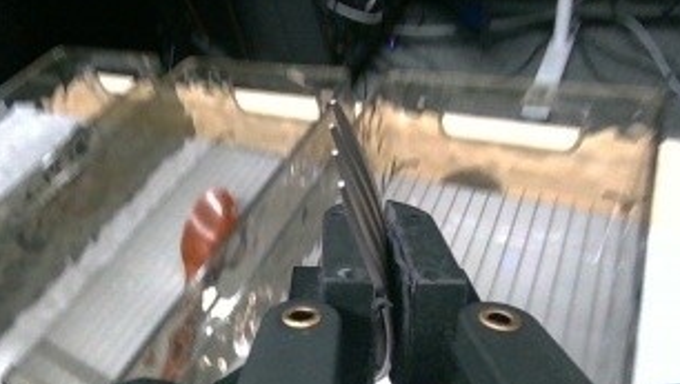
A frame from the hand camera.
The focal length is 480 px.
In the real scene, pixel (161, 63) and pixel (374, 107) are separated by 0.20 m, point to point.
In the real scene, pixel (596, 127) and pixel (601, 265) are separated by 0.08 m, point to point.
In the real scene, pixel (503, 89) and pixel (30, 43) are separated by 1.09 m, point to point.
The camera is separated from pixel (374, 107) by 0.31 m.
